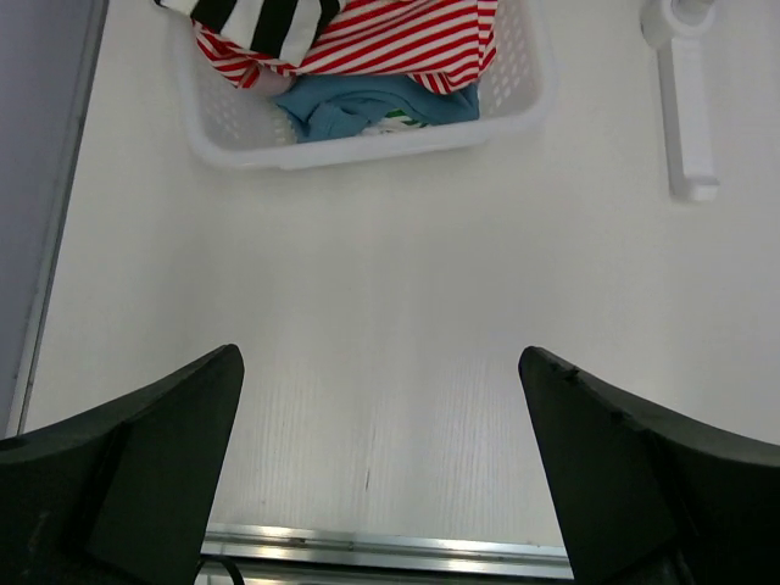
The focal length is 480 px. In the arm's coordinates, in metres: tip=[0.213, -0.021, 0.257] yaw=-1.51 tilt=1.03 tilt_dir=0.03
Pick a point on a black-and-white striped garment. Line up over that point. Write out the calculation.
Black-and-white striped garment: at (280, 29)
Where the gripper would land: (374, 369)
Error right in the picture ~ -0.065 m
Error up in the picture ~ 0.214 m
Picture right, in the arm's axes = (cos(yaw), sin(yaw)) = (cos(-1.51), sin(-1.51)) = (0.061, -0.998)
Picture up, in the arm's axes = (-sin(yaw), cos(yaw)) = (0.998, 0.061)
Move = error right * picture right + error up * picture up = -0.065 * (0.061, -0.998) + 0.214 * (0.998, 0.061) = (0.210, 0.078) m
Target = tip + move = (0.213, -0.021) + (0.210, 0.078) = (0.423, 0.057) m
Length of the move = sqrt(0.210**2 + 0.078**2) = 0.224 m
Lined up before moving (within 0.02 m)? 0.224 >= 0.02, so no
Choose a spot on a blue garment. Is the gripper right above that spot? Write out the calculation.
Blue garment: at (326, 106)
Where the gripper would land: (374, 369)
Error right in the picture ~ -0.040 m
Error up in the picture ~ 0.194 m
Picture right, in the arm's axes = (cos(yaw), sin(yaw)) = (cos(-1.51), sin(-1.51)) = (0.061, -0.998)
Picture up, in the arm's axes = (-sin(yaw), cos(yaw)) = (0.998, 0.061)
Move = error right * picture right + error up * picture up = -0.040 * (0.061, -0.998) + 0.194 * (0.998, 0.061) = (0.191, 0.052) m
Target = tip + move = (0.213, -0.021) + (0.191, 0.052) = (0.404, 0.031) m
Length of the move = sqrt(0.191**2 + 0.052**2) = 0.198 m
Lined up (within 0.02 m)? 0.198 >= 0.02, so no
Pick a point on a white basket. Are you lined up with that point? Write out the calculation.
White basket: at (237, 131)
Where the gripper would land: (374, 369)
Error right in the picture ~ -0.112 m
Error up in the picture ~ 0.184 m
Picture right, in the arm's axes = (cos(yaw), sin(yaw)) = (cos(-1.51), sin(-1.51)) = (0.061, -0.998)
Picture up, in the arm's axes = (-sin(yaw), cos(yaw)) = (0.998, 0.061)
Move = error right * picture right + error up * picture up = -0.112 * (0.061, -0.998) + 0.184 * (0.998, 0.061) = (0.177, 0.123) m
Target = tip + move = (0.213, -0.021) + (0.177, 0.123) = (0.390, 0.102) m
Length of the move = sqrt(0.177**2 + 0.123**2) = 0.216 m
Lined up (within 0.02 m)? 0.216 >= 0.02, so no
